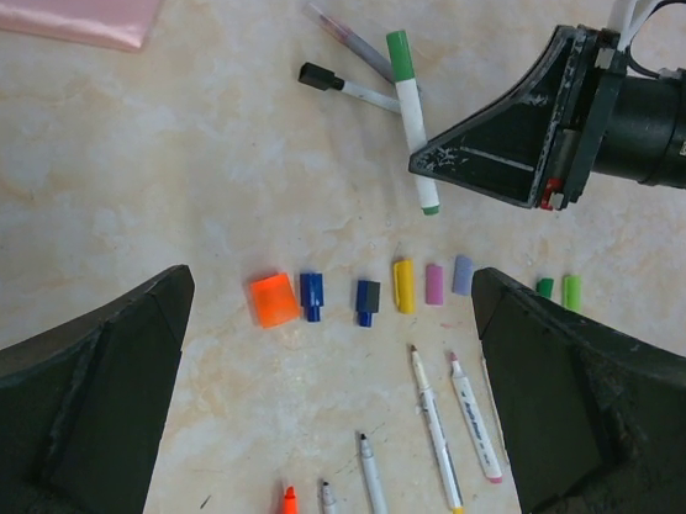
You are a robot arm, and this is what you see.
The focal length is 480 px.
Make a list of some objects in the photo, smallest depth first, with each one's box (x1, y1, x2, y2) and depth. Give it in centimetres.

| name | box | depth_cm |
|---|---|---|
| green marker cap | [386, 30, 415, 83] | 29.9 |
| orange marker cap | [250, 274, 301, 328] | 31.3 |
| blue marker cap | [300, 272, 324, 323] | 32.8 |
| white marker | [360, 434, 387, 514] | 33.4 |
| blue marker cap | [355, 280, 380, 328] | 34.6 |
| white marker | [299, 63, 401, 115] | 35.0 |
| white marker | [411, 345, 464, 514] | 36.1 |
| yellow marker cap | [394, 259, 415, 314] | 36.6 |
| clear pen | [304, 1, 395, 85] | 37.5 |
| white marker | [450, 353, 502, 483] | 37.9 |
| pink marker cap | [426, 264, 444, 306] | 38.2 |
| blue marker cap | [453, 255, 474, 296] | 39.7 |
| green marker cap | [563, 276, 582, 313] | 45.1 |

